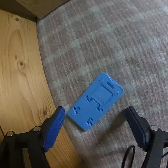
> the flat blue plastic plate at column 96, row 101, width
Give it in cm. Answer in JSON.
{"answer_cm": 3.5}
